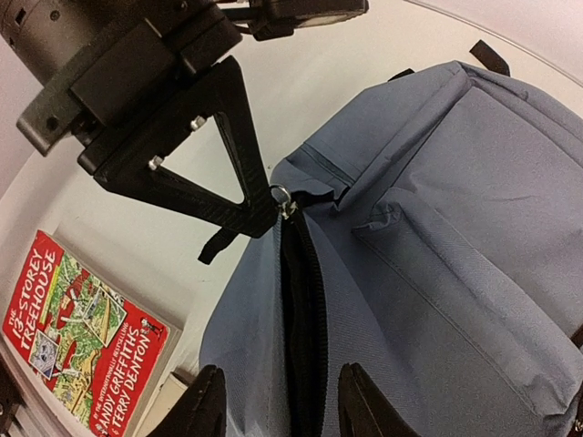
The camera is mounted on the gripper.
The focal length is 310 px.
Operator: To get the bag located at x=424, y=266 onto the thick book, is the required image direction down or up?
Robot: down
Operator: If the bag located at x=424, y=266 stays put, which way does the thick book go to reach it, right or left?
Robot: right
